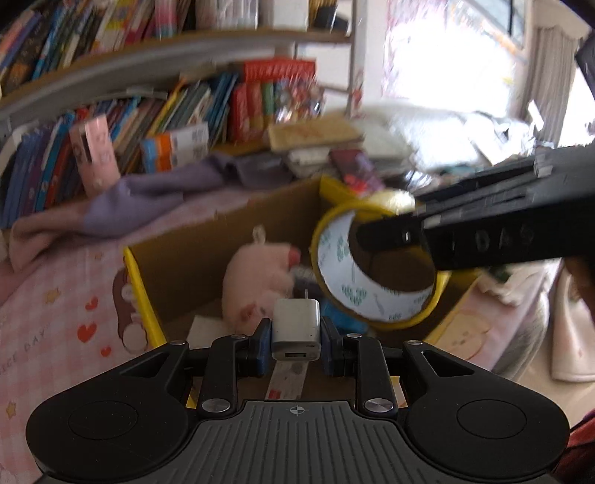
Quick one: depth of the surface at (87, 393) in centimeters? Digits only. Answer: 5.3
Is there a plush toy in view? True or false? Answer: True
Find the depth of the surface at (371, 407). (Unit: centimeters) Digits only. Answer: 5.9
